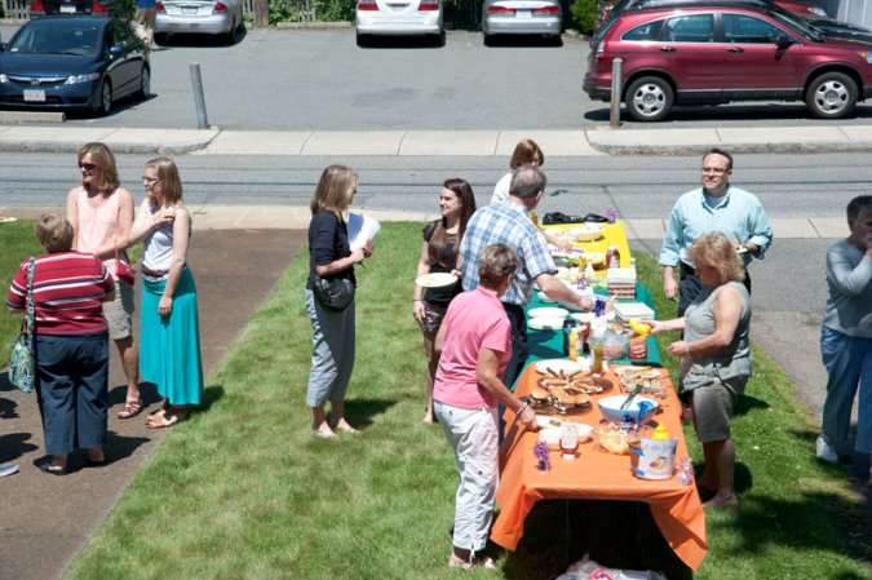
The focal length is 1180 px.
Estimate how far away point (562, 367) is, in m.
7.559
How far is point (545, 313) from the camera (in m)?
8.703
